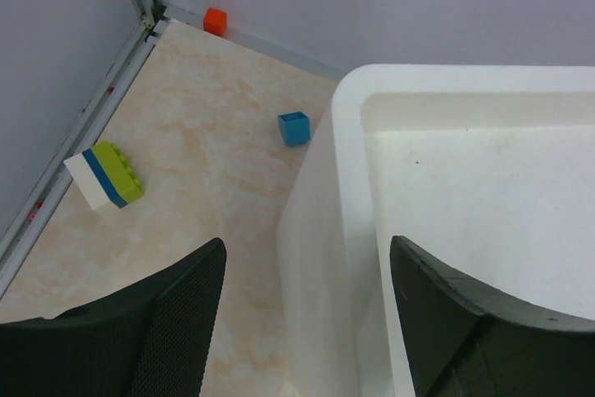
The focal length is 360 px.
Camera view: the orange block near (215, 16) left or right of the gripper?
left

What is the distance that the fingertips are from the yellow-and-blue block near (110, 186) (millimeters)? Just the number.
303

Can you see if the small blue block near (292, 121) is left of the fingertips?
yes

